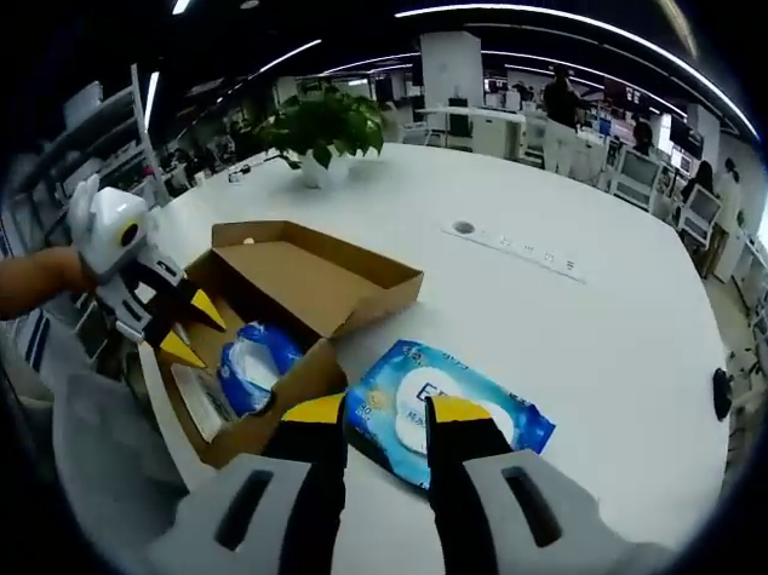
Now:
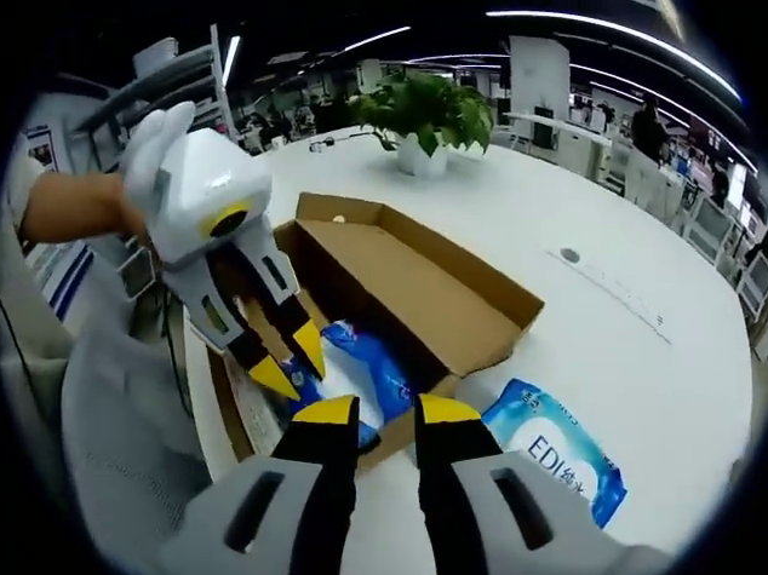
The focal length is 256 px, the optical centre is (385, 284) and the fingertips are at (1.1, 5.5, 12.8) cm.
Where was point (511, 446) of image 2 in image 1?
[399, 395]
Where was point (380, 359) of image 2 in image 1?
[282, 343]
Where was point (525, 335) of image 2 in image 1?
[413, 304]
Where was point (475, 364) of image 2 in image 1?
[339, 327]
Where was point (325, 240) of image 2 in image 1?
[235, 260]
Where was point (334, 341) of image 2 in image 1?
[248, 337]
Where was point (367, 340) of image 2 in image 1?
[274, 332]
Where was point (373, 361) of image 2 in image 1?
[277, 345]
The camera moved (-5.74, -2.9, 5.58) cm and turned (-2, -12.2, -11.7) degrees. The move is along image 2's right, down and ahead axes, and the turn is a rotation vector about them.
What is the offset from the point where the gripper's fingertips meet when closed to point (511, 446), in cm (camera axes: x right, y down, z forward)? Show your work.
Same point in image 1: (399, 395)
Lens distortion: too large to triangulate
Depth ≈ 14.5 cm
Right of the camera ≈ 9.4 cm
Down from the camera ≈ 12.0 cm
Offset = (right, down, depth) - fingertips = (9.4, 12.0, 14.5) - (1.1, 5.5, 12.8) = (8.3, 6.5, 1.7) cm
Between the fingers? no
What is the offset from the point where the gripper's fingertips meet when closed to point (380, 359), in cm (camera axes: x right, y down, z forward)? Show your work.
Same point in image 1: (282, 343)
Lens distortion: too large to triangulate
Depth ≈ 20.5 cm
Right of the camera = (x - centre x) · depth / focal length = (380 - 385) · 20.5 / 256 = -0.4 cm
Down from the camera = (y - centre y) · depth / focal length = (359 - 284) · 20.5 / 256 = 6.0 cm
Offset = (right, down, depth) - fingertips = (-0.4, 6.0, 20.5) - (1.1, 5.5, 12.8) = (-1.5, 0.5, 7.7) cm
Between the fingers? no
